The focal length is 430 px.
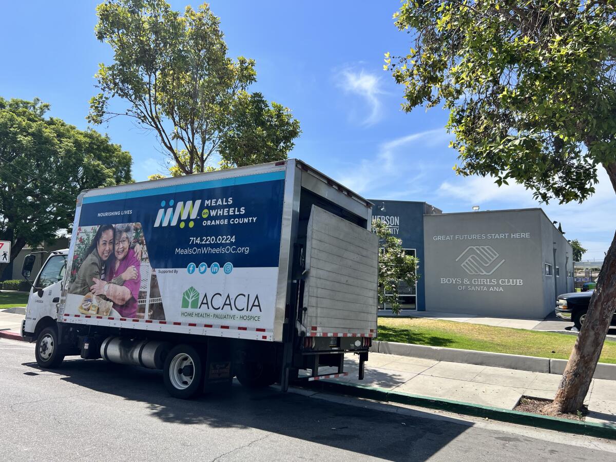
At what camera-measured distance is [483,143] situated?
7035 millimetres

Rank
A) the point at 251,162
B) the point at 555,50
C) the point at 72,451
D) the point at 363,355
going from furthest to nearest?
the point at 251,162 > the point at 363,355 > the point at 555,50 > the point at 72,451

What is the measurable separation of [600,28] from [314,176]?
4302 mm

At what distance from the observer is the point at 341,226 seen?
6930 millimetres

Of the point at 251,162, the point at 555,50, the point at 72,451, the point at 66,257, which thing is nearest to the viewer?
the point at 72,451

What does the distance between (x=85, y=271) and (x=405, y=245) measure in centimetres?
1762

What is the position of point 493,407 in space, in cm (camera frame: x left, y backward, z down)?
(-290, -677, 276)

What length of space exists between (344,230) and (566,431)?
4.29 metres

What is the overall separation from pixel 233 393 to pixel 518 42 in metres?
7.30

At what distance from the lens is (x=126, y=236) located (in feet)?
26.6

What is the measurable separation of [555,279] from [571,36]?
22241 millimetres

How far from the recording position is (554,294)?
79.3ft

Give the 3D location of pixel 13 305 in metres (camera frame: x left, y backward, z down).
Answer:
(15.37, -22.62, 3.90)

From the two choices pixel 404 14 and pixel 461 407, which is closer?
pixel 461 407

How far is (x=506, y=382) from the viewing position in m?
8.61

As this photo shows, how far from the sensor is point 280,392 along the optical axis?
8062 mm

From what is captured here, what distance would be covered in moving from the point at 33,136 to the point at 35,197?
3.99 metres

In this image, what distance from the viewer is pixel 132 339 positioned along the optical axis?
8.21 meters

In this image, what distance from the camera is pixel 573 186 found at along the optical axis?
8.05 meters

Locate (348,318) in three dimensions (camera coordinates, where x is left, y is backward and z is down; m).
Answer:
(-0.65, -7.02, 1.41)

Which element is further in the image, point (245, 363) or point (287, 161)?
point (245, 363)

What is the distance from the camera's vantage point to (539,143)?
643cm

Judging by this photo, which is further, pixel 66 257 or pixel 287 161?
pixel 66 257
